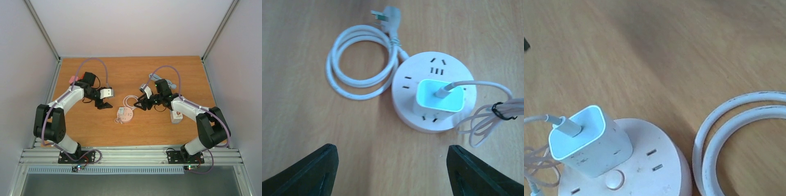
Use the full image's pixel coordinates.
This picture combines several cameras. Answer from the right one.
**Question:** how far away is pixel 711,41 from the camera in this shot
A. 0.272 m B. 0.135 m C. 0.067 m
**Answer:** A

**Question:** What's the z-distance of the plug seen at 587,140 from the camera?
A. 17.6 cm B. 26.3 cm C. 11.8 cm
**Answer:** A

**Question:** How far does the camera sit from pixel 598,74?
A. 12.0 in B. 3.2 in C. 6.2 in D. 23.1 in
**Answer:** A

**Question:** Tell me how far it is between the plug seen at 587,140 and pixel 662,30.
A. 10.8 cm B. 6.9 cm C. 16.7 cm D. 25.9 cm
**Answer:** C

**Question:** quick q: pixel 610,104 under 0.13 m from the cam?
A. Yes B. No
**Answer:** B

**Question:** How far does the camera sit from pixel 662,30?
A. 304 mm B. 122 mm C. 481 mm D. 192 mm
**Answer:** A

